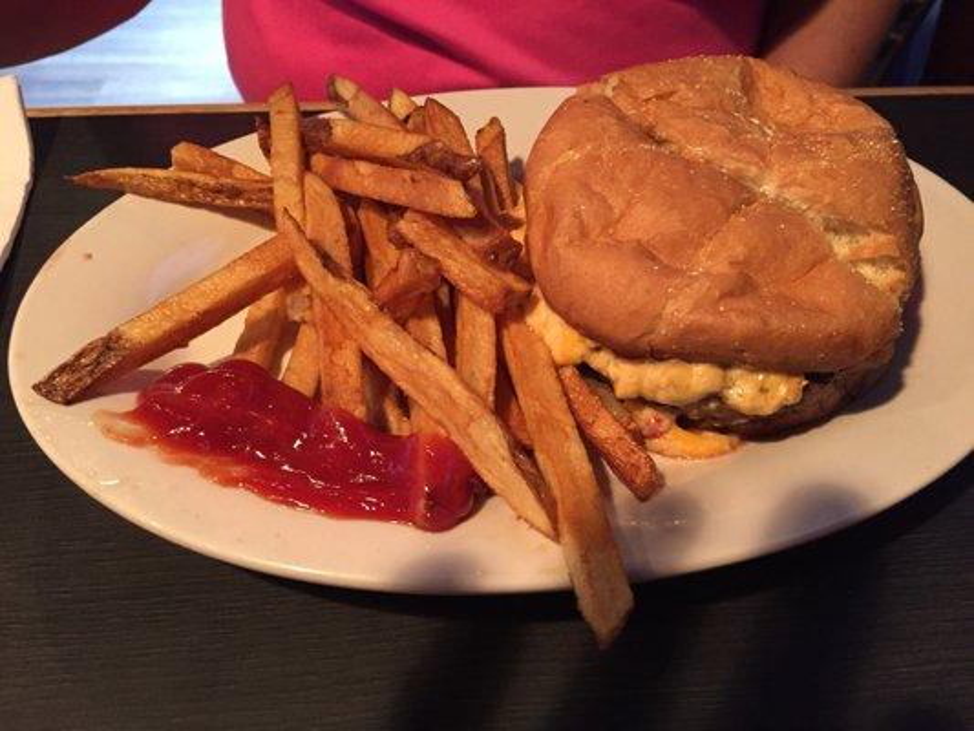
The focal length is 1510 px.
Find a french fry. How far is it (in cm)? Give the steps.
Location: (424, 382)
Opposite edges: (285, 222), (552, 532)
Apparent span = sqrt((552 - 285)^2 + (532 - 222)^2) = 409 px
Real span: about 11.2 cm
Depth = focal length * real span / apparent span = 1510 * 11.2 / 409 = 41.3 cm
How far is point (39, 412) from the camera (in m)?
0.423
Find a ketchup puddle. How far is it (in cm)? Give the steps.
Location: (295, 448)
Opposite edges: (105, 412), (474, 499)
Apparent span = sqrt((474 - 105)^2 + (499 - 412)^2) = 379 px
Real span: about 10.5 cm
Depth = focal length * real span / apparent span = 1510 * 10.5 / 379 = 41.8 cm
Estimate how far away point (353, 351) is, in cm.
43.3
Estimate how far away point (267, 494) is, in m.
0.404
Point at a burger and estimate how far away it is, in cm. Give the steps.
Location: (722, 240)
Opposite edges: (529, 163), (901, 313)
Apparent span = sqrt((901 - 529)^2 + (313 - 163)^2) = 401 px
Real span: about 11.4 cm
Depth = focal length * real span / apparent span = 1510 * 11.4 / 401 = 42.9 cm
